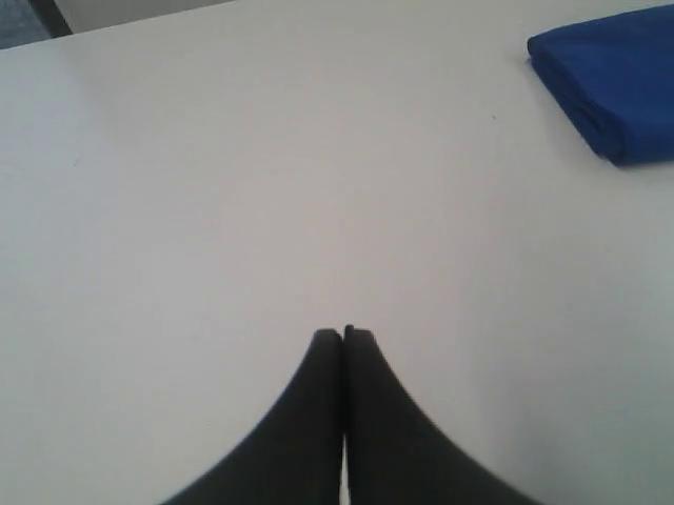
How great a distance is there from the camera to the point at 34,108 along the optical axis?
0.526 m

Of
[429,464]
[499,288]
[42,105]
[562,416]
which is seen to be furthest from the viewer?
[42,105]

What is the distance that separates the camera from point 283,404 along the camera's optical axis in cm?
8.4

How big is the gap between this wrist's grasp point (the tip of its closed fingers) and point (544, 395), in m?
0.168

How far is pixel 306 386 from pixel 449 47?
46.4 centimetres

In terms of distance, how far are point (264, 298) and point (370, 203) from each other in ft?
0.331

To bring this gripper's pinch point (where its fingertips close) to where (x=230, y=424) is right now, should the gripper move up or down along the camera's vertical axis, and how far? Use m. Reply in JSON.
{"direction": "down", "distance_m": 0.066}

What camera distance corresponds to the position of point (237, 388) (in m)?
0.273

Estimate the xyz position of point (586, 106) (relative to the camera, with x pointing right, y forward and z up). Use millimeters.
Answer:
(183, 382, 89)

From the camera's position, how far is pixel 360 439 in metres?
0.077

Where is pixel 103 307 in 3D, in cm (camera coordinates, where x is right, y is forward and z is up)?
(-14.5, 32.8, -4.9)

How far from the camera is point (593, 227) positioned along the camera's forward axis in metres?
0.314

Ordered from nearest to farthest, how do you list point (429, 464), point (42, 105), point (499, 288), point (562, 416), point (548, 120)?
1. point (429, 464)
2. point (562, 416)
3. point (499, 288)
4. point (548, 120)
5. point (42, 105)

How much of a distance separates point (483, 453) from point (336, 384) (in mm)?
173

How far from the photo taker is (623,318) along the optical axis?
0.270m

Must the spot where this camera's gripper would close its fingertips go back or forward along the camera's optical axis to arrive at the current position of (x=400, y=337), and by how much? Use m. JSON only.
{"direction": "forward", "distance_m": 0.161}

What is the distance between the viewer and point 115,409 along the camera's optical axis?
0.276m

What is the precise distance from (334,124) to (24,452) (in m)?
0.307

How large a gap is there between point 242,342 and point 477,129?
239 mm

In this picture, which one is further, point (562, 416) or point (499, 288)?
point (499, 288)

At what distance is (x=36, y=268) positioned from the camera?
36.1 centimetres

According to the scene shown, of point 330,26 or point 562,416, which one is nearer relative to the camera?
point 562,416

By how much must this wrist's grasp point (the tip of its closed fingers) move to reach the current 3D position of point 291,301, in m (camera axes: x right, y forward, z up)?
(-0.028, 0.190, -0.011)

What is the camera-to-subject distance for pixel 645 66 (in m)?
0.403

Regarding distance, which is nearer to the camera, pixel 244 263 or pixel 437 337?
pixel 437 337

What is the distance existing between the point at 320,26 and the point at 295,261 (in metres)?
0.335

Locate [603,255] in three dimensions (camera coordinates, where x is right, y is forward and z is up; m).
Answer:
(0.154, 0.299, -0.015)
